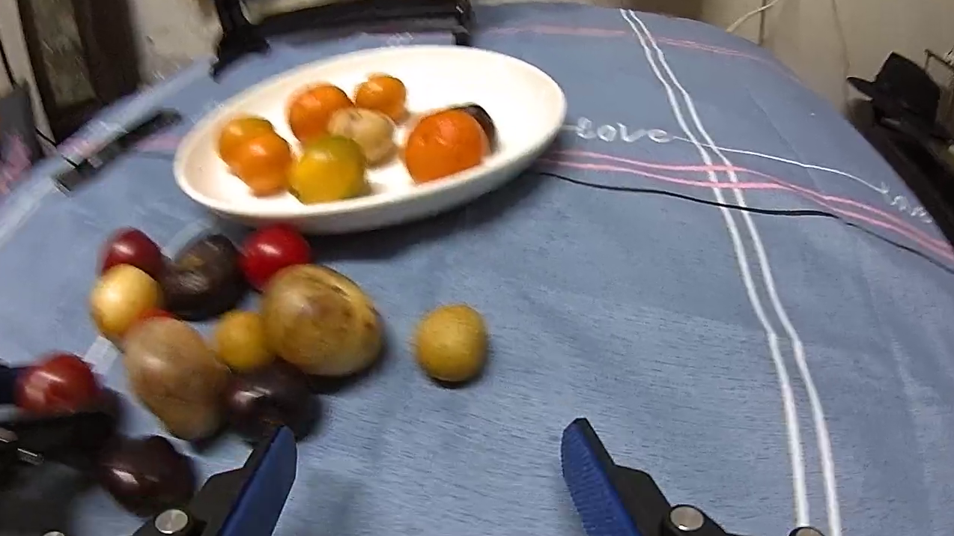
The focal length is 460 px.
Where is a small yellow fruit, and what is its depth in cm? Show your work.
Location: (452, 335)
Edges: (450, 305), (450, 382)
Apparent span = 382 - 305 = 77 px
Real span ≈ 2.7 cm
Depth = focal length × real span / apparent span = 460 × 2.7 / 77 = 16.1 cm
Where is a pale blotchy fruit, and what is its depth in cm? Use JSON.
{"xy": [319, 322], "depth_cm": 14.6}
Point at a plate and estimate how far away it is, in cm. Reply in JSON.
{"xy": [523, 99], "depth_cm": 29.2}
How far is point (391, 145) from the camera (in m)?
0.26
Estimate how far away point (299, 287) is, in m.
0.15
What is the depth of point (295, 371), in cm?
15.1
